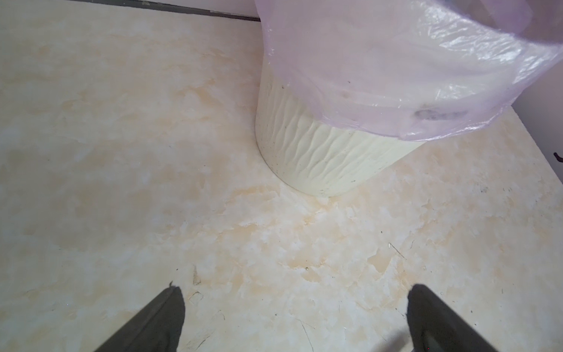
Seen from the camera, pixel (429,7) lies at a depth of 12.2cm.
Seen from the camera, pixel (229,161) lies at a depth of 38.8cm.
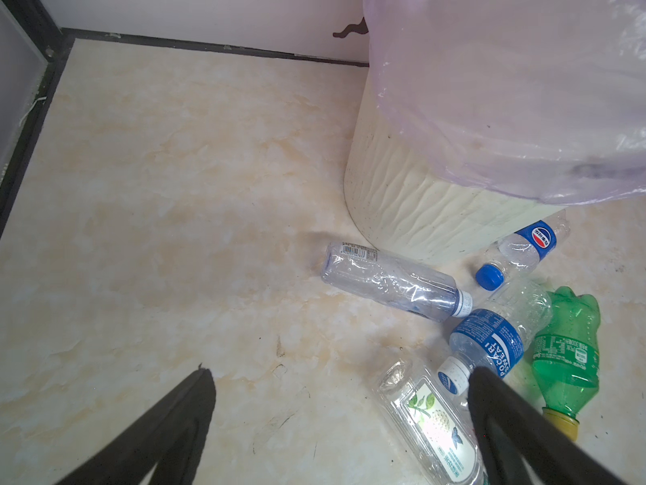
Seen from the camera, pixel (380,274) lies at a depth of 30.1cm.
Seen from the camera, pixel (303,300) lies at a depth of 33.2cm.
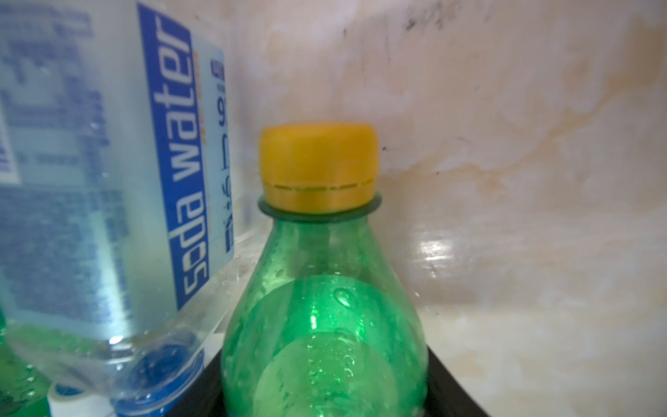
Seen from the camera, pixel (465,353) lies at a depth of 11.1cm.
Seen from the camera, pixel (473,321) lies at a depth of 10.6cm.
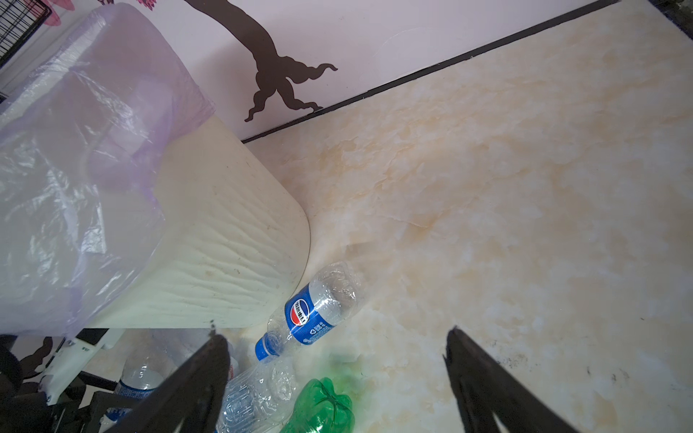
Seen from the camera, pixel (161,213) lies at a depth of 16.5cm.
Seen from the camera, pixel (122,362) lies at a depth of 45.5cm.
